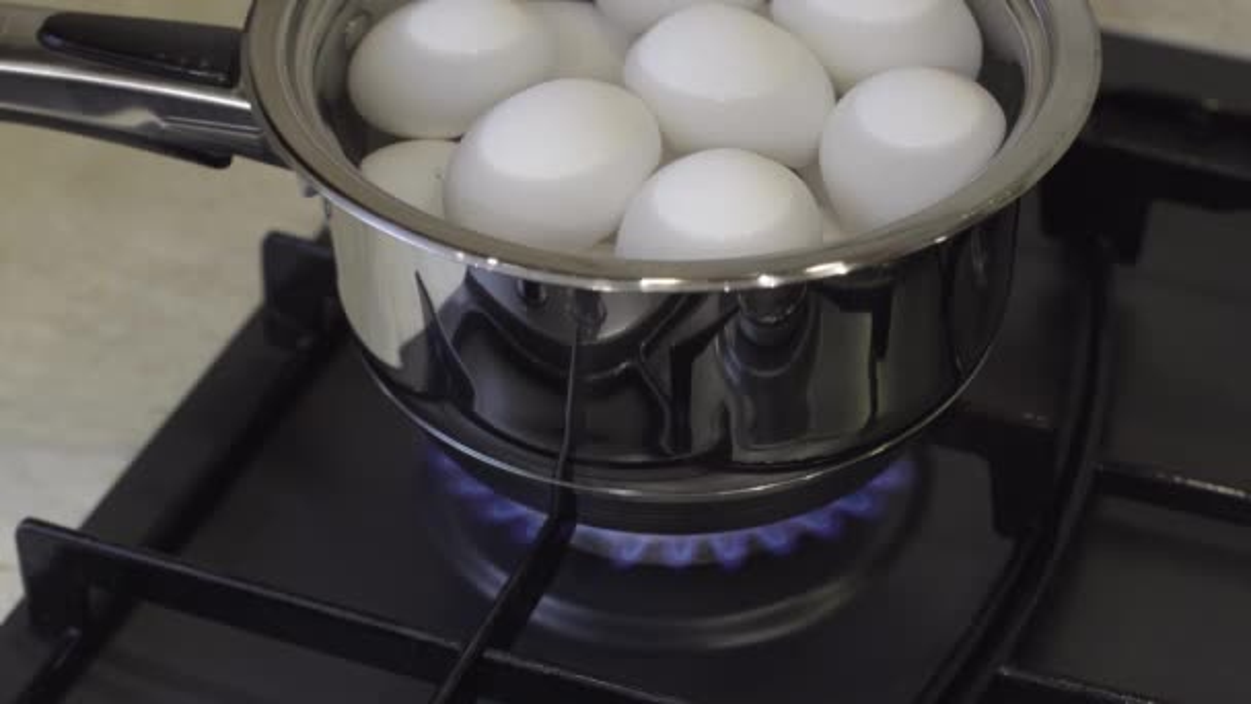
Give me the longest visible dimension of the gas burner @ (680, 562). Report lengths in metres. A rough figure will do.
~0.12 metres
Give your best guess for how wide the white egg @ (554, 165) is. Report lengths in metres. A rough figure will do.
~0.04 metres
